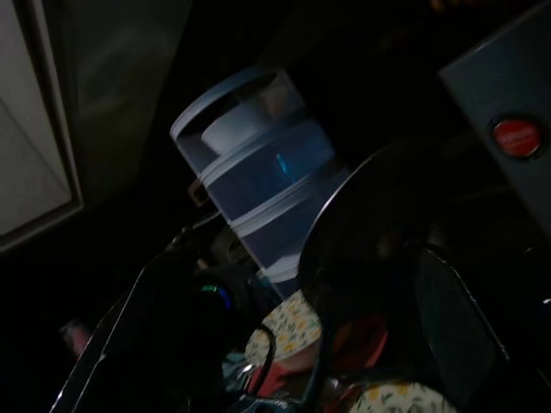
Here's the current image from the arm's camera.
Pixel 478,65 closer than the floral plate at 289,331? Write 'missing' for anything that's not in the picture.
yep
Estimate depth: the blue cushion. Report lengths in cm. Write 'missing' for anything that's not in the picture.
missing
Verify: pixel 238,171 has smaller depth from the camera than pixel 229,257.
yep
